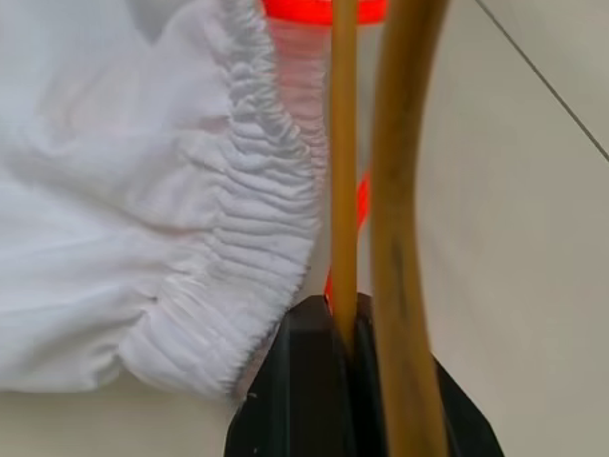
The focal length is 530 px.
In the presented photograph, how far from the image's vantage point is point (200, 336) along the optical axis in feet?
0.301

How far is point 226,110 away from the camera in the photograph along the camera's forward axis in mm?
102

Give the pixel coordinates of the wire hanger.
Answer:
[403,185]

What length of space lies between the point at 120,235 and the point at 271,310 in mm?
34

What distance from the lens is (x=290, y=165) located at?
0.094m

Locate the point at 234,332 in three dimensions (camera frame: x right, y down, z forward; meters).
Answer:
(-0.012, 0.018, 0.091)

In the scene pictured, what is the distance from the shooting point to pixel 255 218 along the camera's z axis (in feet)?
0.310

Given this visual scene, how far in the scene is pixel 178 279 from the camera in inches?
3.83

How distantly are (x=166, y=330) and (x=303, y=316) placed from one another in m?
0.029

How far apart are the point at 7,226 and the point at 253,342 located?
0.204 ft

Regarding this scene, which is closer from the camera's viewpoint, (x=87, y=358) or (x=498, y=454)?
(x=498, y=454)

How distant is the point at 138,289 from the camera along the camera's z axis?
0.098 meters

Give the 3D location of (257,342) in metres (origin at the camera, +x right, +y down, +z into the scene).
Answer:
(-0.008, 0.020, 0.090)

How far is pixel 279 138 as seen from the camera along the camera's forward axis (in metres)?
0.094

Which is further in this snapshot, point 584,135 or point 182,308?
point 584,135

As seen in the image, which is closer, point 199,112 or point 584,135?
point 199,112

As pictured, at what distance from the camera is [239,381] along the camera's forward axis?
0.089 metres

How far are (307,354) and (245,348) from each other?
23 millimetres
